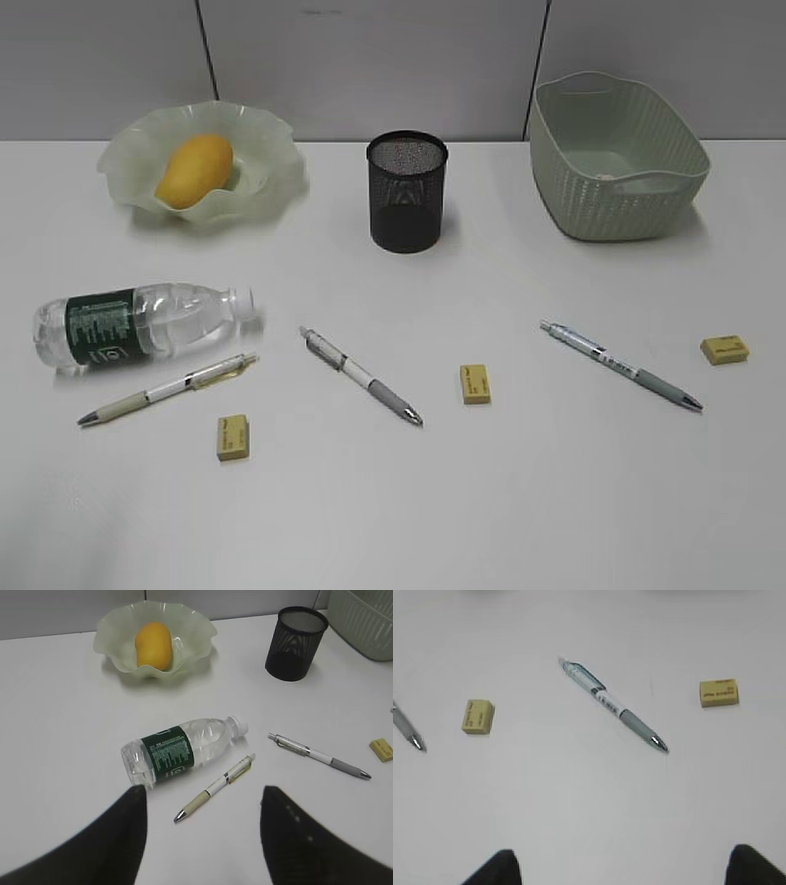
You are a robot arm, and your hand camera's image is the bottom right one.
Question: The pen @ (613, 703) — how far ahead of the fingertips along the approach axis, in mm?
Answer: Approx. 303 mm.

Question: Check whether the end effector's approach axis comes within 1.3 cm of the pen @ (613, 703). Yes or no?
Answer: No

